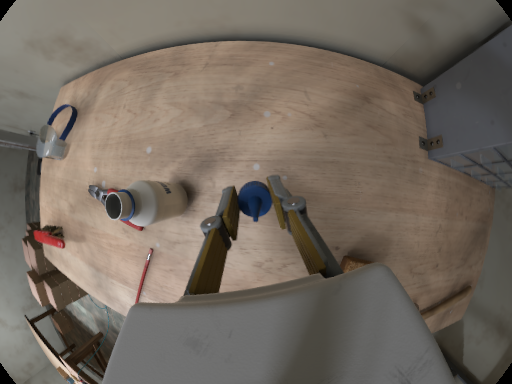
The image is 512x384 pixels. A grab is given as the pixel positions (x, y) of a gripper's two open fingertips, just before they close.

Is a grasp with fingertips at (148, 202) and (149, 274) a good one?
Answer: No

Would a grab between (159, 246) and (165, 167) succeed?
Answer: No

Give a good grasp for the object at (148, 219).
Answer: [[126, 177], [143, 227]]

